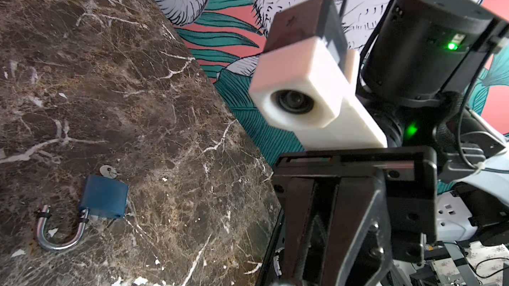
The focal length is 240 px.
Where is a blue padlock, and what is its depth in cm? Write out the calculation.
Location: (105, 192)
Opposite edges: (100, 216), (107, 178)
Apparent size = √((107 − 100)² + (216 − 178)²) = 39 px
Actual size ≈ 4.2 cm
Depth = focal length × actual size ÷ apparent size = 240 × 4.2 ÷ 39 = 25.8 cm
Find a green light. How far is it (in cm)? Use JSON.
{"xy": [410, 131], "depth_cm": 21.4}
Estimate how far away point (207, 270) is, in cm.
35.6
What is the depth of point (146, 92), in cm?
41.7
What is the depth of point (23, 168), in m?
0.238
